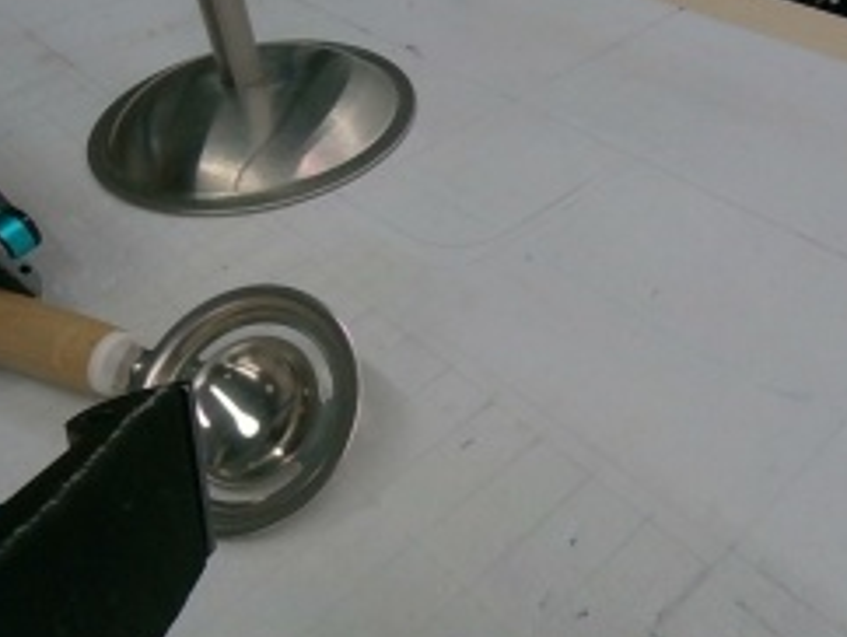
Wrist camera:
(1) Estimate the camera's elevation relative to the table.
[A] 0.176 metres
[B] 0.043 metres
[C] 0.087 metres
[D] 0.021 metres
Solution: [A]
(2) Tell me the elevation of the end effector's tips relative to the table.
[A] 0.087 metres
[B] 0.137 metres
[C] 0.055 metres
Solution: [A]
